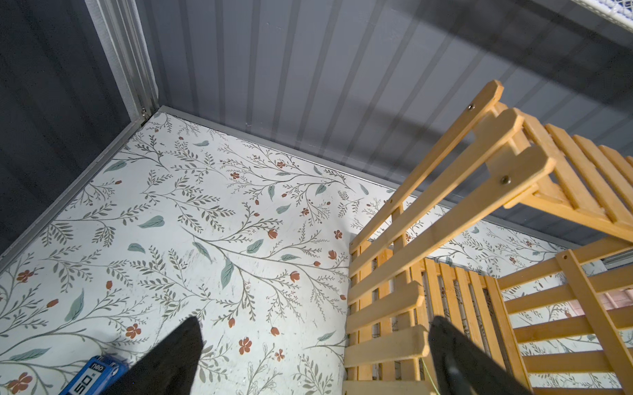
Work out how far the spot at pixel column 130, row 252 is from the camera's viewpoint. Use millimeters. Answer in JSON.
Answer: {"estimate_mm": 308}
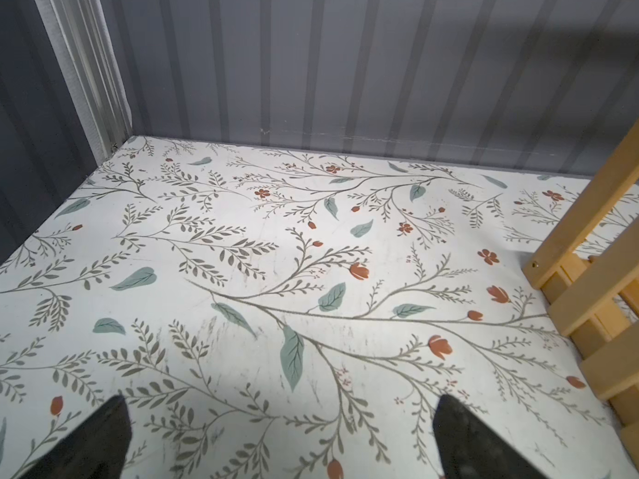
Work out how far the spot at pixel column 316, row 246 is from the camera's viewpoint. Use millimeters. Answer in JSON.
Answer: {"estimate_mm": 270}
